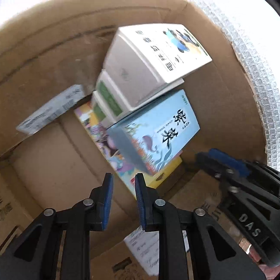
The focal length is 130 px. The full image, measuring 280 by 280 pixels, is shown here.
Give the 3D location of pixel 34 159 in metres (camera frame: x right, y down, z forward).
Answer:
(-0.180, 0.032, 0.172)

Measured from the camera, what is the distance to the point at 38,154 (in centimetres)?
17.6

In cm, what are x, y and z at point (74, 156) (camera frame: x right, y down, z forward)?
(-10.9, 2.8, 20.0)

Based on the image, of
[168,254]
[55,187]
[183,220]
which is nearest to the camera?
[168,254]

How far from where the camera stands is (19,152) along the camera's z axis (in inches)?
6.31

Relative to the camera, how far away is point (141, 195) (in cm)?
8.5

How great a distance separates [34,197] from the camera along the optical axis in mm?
165

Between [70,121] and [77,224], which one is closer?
[77,224]

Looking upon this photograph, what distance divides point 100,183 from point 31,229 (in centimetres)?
17.0

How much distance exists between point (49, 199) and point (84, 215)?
0.18 metres

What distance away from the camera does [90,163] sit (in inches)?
8.27

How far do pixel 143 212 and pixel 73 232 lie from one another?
0.140 feet

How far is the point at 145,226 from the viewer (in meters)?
0.06

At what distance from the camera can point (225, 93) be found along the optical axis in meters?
0.14

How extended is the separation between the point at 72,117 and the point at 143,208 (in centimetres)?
19.1

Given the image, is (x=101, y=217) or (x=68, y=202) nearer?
(x=101, y=217)

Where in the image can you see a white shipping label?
[51,112]

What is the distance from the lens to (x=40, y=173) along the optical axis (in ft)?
0.57
